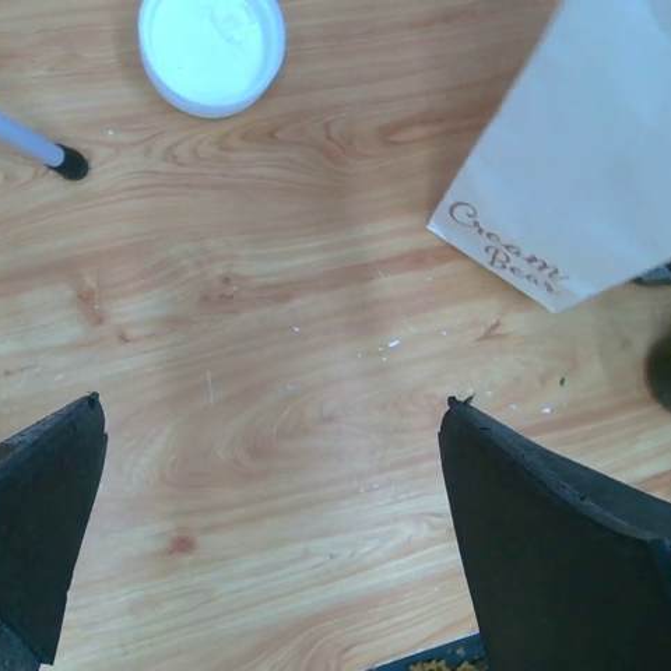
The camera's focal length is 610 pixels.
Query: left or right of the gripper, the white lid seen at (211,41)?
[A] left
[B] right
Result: A
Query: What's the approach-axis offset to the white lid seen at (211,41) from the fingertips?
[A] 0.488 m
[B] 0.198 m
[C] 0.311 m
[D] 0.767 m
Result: C
